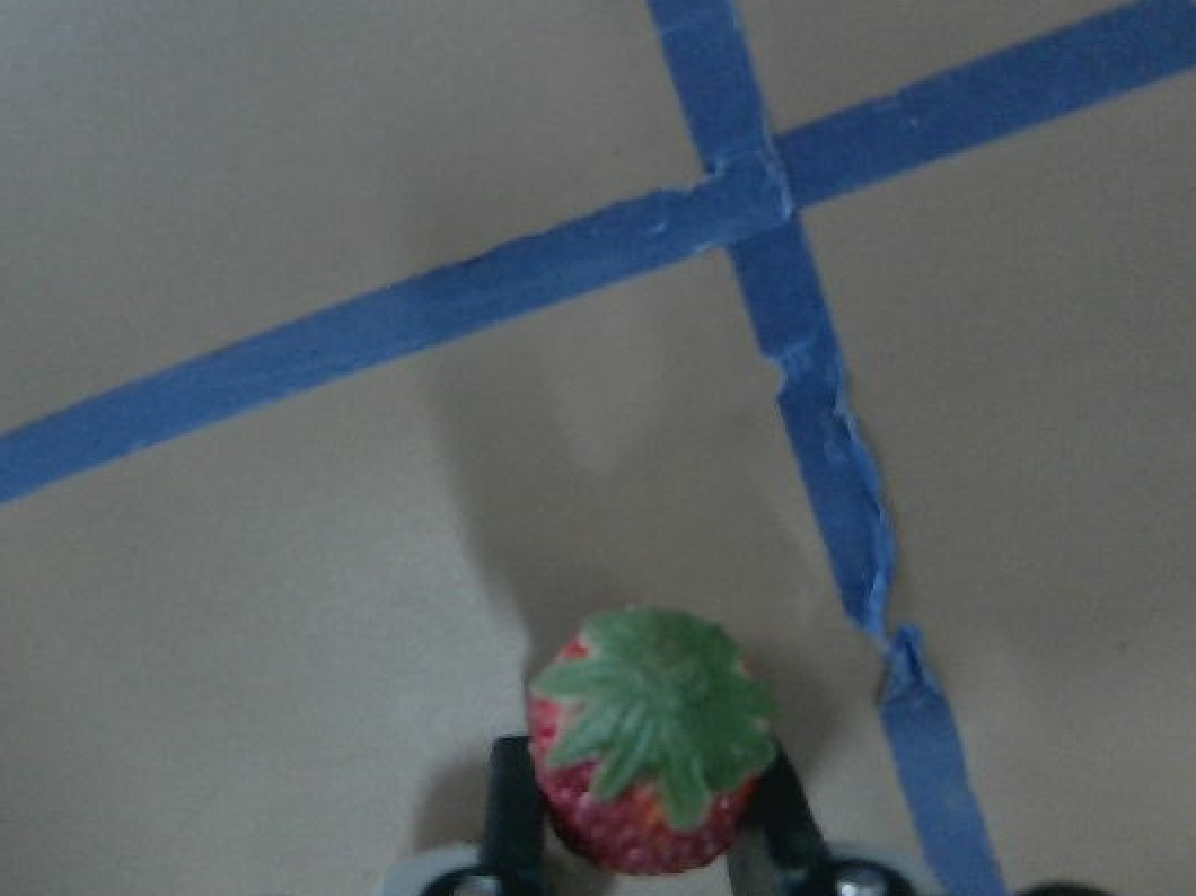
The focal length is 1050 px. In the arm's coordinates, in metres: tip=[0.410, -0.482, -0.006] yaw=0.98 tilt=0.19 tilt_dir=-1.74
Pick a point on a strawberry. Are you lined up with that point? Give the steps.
Strawberry: pixel (651, 714)
Spot straight below the gripper: (635, 802)
Error right in the picture: about 0.005 m
Error up in the picture: about 0.029 m
Picture right, in the arm's axes = (cos(yaw), sin(yaw)) = (cos(0.98), sin(0.98)) = (0.557, 0.830)
Picture up, in the arm's axes = (-sin(yaw), cos(yaw)) = (-0.830, 0.557)
Move = error right * picture right + error up * picture up = 0.005 * (0.557, 0.830) + 0.029 * (-0.830, 0.557) = (-0.021, 0.020) m
Goal = tip + move = (0.410, -0.482) + (-0.021, 0.020) = (0.389, -0.462) m
Distance to move = sqrt((-0.021)^2 + 0.020^2) = 0.029 m
Lined up (within 0.02 m)? 0.029 >= 0.02, so no
